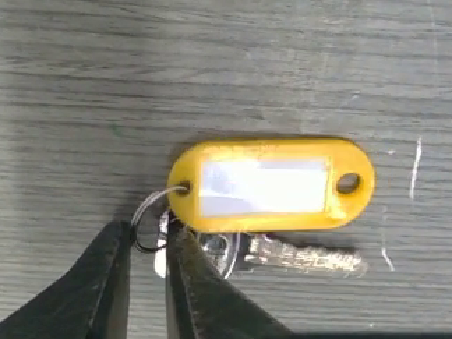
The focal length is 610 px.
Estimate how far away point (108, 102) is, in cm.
13.5
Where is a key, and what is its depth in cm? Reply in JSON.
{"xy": [290, 255], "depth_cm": 15.4}
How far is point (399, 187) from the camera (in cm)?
14.6
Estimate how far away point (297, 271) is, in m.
0.157
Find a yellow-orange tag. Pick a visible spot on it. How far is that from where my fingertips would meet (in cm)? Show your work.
Where the fingertips would meet: pixel (144, 242), depth ≈ 14.9 cm
Yellow-orange tag: pixel (272, 184), depth ≈ 14.1 cm
Forward = object depth - fingertip depth = 14.1 - 14.9 = -0.8 cm
Right of the fingertips ≈ 3.0 cm
Down from the fingertips ≈ -1.4 cm
Total distance = sqrt(forward^2 + right^2 + down^2) = sqrt((-0.8)^2 + 3.0^2 + (-1.4)^2) = 3.4 cm
